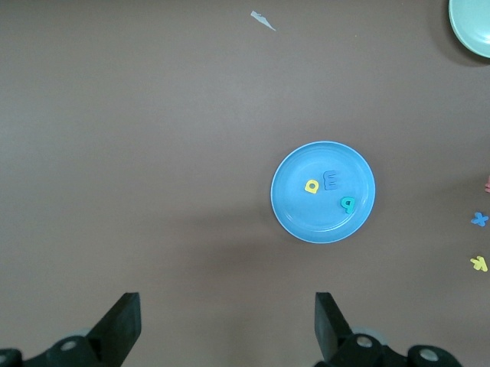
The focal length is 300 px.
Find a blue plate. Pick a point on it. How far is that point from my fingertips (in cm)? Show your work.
Where the fingertips would meet: at (228, 298), depth ≈ 16.4 cm
Blue plate: at (322, 190), depth ≈ 57.6 cm
Ahead = object depth - fingertip depth = 57.6 - 16.4 = 41.2 cm
Right of the fingertips ≈ 15.6 cm
Down from the fingertips ≈ -5.5 cm
Total distance = sqrt(ahead^2 + right^2 + down^2) = sqrt(41.2^2 + 15.6^2 + (-5.5)^2) = 44.4 cm
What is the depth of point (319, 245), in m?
0.60
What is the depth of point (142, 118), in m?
0.56
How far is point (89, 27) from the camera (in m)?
0.54
